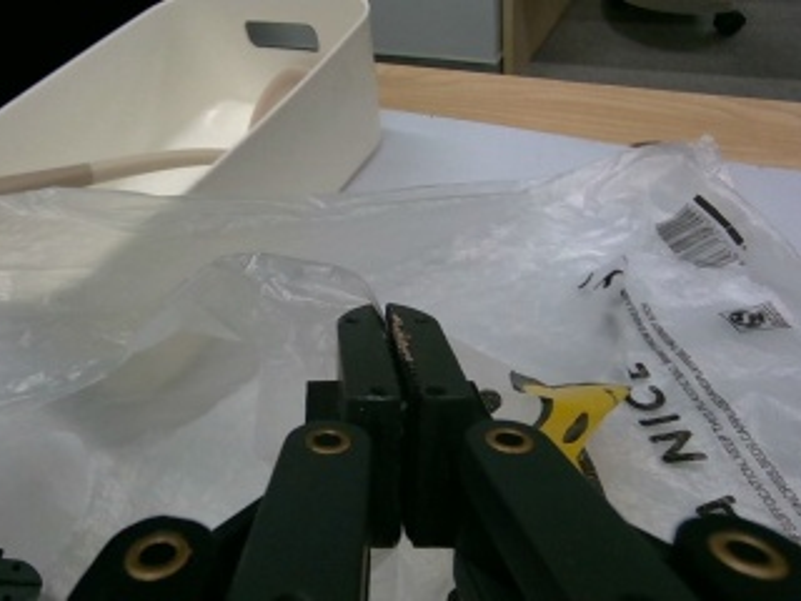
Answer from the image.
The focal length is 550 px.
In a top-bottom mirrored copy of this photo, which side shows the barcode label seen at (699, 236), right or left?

right

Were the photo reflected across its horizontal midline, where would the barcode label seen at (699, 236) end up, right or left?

right

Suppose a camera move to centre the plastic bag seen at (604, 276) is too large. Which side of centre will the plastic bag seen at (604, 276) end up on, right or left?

left

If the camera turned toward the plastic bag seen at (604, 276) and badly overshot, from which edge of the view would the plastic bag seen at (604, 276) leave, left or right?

left

